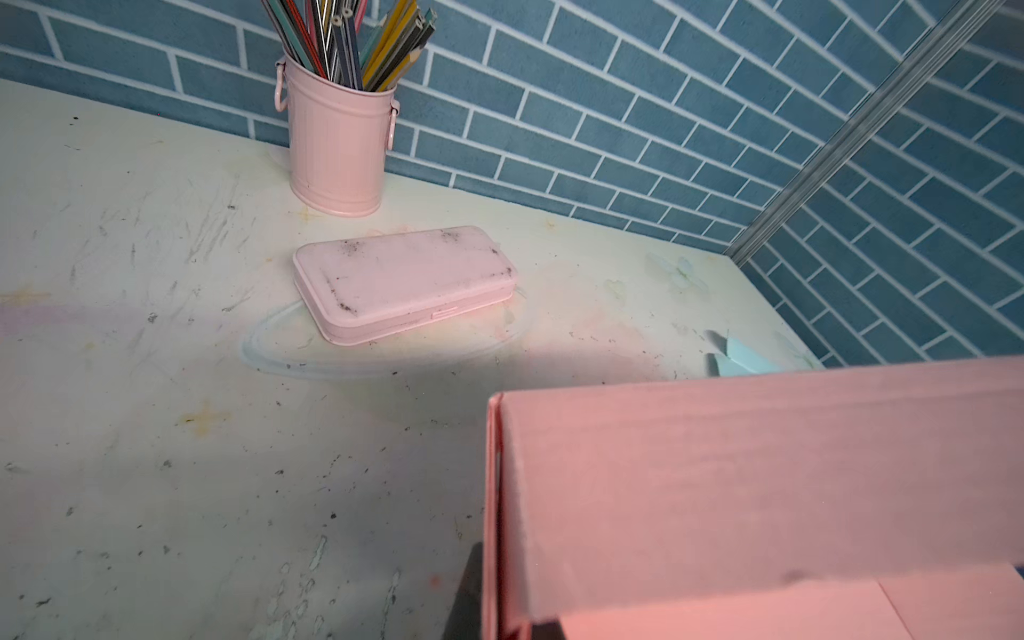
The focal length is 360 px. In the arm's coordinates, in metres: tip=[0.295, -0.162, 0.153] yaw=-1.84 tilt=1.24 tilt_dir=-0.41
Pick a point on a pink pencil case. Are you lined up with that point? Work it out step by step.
Pink pencil case: at (378, 285)
Spot straight below the gripper: (495, 558)
Offset right in the picture ≈ -0.058 m
Offset up in the picture ≈ 0.214 m
Picture right, in the arm's axes = (cos(yaw), sin(yaw)) = (cos(-1.84), sin(-1.84)) = (-0.266, -0.964)
Picture up, in the arm's axes = (-sin(yaw), cos(yaw)) = (0.964, -0.266)
Move = offset right × picture right + offset up × picture up = -0.058 × (-0.266, -0.964) + 0.214 × (0.964, -0.266) = (0.222, -0.001) m
Goal = tip + move = (0.295, -0.162) + (0.222, -0.001) = (0.517, -0.163) m
Distance to move = √(0.222² + (-0.001)²) = 0.222 m
Lined up (within 0.02 m)? 0.222 ≥ 0.02, so no
